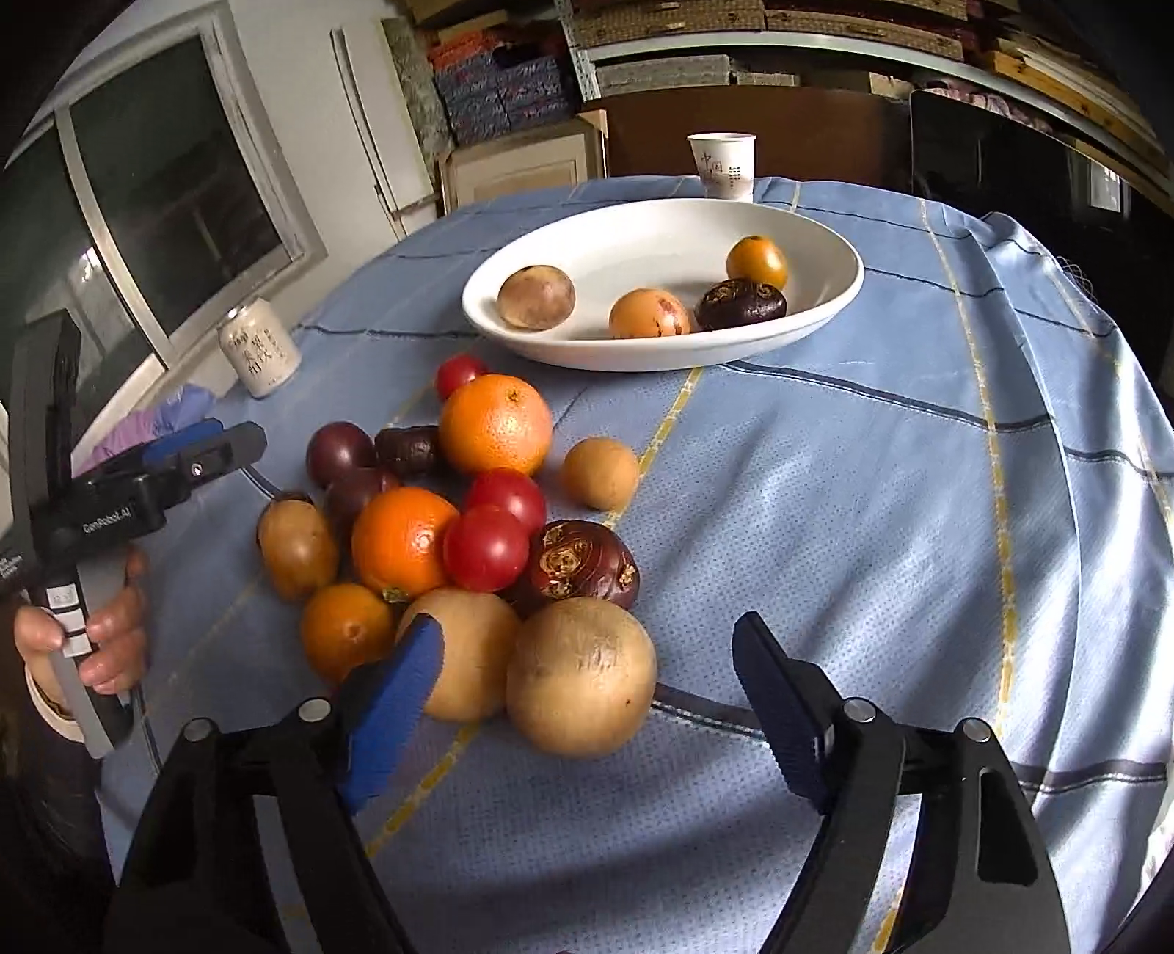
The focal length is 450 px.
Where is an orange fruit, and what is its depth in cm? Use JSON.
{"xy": [495, 422], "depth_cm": 17.0}
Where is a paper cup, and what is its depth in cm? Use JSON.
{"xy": [723, 157], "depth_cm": 34.8}
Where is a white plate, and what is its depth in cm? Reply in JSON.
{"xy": [662, 243], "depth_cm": 32.8}
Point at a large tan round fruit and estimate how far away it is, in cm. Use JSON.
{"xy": [580, 684], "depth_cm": 10.5}
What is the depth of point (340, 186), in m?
1.048
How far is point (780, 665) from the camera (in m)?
0.083
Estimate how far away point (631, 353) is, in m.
0.187
